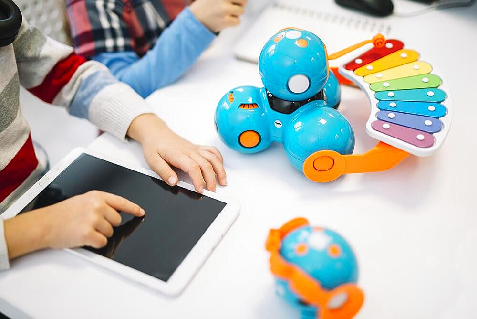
The z-distance from the camera to the blue robot toy at column 288, row 103 is 81.8 cm.
The blue robot toy at column 288, row 103 is roughly 15.7 cm across.
Judging by eye, the digital tablet is 76.0 cm from the camera.
The overall length of the digital tablet works out to 22.1 cm.
